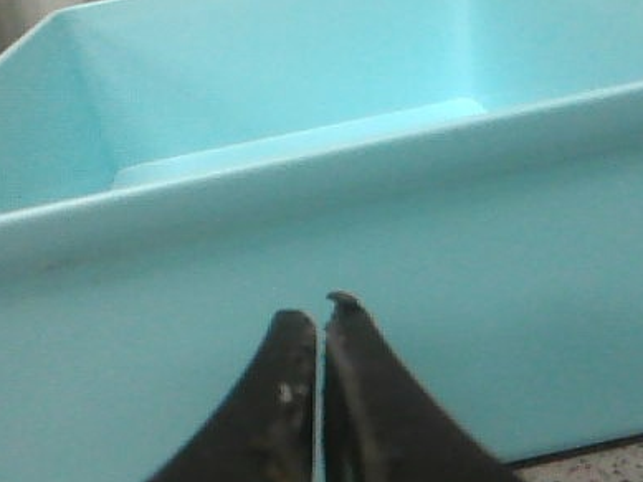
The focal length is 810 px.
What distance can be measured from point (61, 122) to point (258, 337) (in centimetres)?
25.0

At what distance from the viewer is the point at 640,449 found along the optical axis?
22.4 centimetres

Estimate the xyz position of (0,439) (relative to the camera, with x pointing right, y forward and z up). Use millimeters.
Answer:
(-73, 190, -45)

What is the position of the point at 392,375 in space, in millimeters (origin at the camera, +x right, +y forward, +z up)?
(8, 92, -15)

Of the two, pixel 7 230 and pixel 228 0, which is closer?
pixel 7 230

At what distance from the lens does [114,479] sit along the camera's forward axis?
0.659ft

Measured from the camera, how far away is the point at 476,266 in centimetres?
18.6

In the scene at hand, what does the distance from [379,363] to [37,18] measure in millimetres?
586

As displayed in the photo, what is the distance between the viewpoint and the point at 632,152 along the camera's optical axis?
17.8cm

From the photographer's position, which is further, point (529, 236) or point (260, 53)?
point (260, 53)

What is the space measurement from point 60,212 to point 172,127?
0.310 metres

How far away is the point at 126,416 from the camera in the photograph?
0.630 ft

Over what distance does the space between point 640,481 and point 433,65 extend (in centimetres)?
30.1

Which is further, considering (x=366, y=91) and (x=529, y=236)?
(x=366, y=91)

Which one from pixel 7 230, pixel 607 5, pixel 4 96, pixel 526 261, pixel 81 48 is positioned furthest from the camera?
pixel 81 48

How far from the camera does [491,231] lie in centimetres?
18.2

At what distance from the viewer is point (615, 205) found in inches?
7.23

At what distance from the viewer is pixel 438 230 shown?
0.180m

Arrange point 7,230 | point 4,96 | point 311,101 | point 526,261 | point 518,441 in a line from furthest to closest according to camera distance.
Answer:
point 311,101 → point 4,96 → point 518,441 → point 526,261 → point 7,230

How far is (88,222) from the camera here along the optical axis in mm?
168

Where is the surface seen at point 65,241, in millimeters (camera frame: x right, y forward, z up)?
(-53, 169, 0)

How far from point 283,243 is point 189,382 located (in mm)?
41

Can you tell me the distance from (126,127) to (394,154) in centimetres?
32.3
